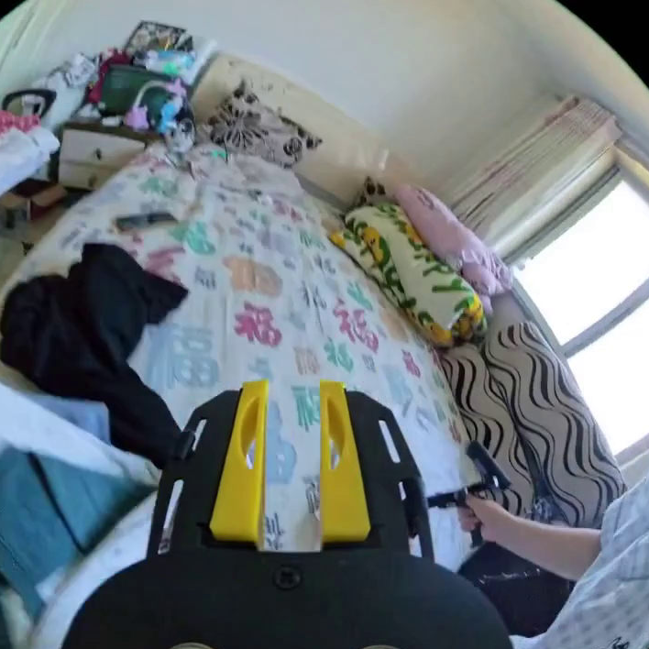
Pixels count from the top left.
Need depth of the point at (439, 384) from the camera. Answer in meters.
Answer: 1.101m.
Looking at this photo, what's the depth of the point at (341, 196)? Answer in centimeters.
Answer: 183.5cm.
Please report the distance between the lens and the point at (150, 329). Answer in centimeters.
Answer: 41.6cm.
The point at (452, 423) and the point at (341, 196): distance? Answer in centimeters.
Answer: 165.4cm.
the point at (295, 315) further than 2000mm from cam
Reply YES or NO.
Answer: NO.
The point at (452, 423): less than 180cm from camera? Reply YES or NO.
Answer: YES.
